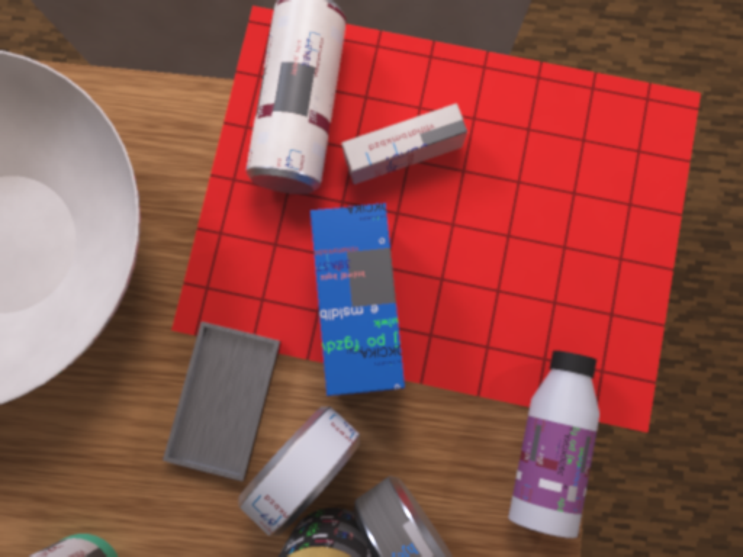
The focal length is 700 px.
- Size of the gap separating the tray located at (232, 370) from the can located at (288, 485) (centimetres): 1.1 centimeters
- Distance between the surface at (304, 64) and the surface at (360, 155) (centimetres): 7.3 centimeters
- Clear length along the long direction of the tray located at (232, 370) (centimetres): 9.4 centimeters
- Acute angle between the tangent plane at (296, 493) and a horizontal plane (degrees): 6 deg
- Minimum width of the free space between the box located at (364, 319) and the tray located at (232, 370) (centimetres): 3.4 centimeters
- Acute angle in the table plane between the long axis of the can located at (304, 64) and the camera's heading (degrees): 13 deg
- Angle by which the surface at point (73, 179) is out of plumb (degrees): 58 deg
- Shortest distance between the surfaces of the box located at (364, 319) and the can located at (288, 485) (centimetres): 0.8 centimeters
